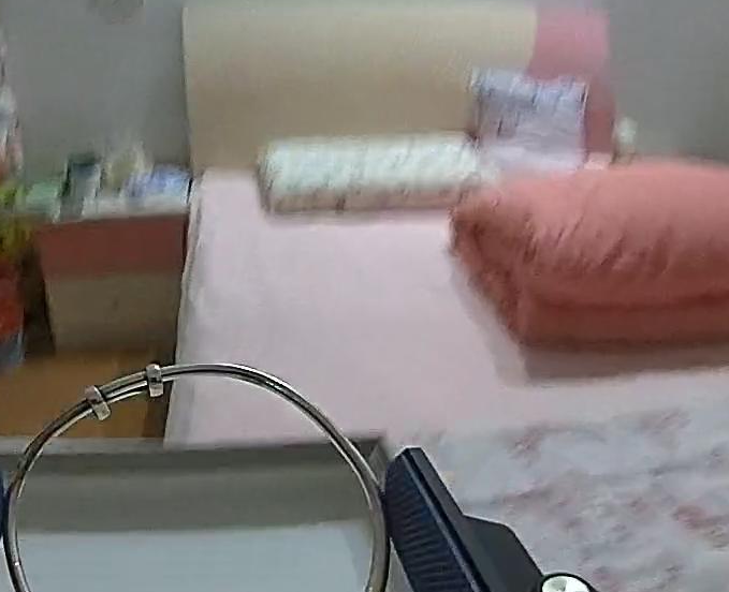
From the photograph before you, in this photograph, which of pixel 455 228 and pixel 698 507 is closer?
pixel 698 507

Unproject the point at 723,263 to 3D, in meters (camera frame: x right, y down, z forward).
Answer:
(0.662, -0.056, 1.079)

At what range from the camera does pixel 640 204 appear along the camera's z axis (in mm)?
1138

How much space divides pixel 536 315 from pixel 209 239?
81.2cm

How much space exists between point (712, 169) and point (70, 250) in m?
1.69

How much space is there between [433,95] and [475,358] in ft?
4.06

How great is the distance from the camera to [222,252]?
1.49m

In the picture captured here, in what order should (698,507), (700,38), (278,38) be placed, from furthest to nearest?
1. (700,38)
2. (278,38)
3. (698,507)

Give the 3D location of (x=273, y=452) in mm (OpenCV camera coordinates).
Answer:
(-42, 74, 306)

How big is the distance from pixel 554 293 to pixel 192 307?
671 millimetres

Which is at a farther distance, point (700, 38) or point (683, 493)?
point (700, 38)

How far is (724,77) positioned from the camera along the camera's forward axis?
7.766ft

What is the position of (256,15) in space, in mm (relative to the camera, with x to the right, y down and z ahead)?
(-303, -869, 1909)

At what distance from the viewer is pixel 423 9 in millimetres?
1999

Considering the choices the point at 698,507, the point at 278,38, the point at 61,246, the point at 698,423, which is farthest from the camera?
the point at 278,38

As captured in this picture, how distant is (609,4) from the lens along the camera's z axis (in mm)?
2174

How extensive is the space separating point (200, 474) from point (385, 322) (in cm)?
92.3

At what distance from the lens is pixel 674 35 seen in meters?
2.27

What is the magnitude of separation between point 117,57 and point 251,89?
45.0cm

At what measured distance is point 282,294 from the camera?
1.30 m

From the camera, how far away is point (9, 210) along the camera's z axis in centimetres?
177.3

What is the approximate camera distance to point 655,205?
1.13 meters

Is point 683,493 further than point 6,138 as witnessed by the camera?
No
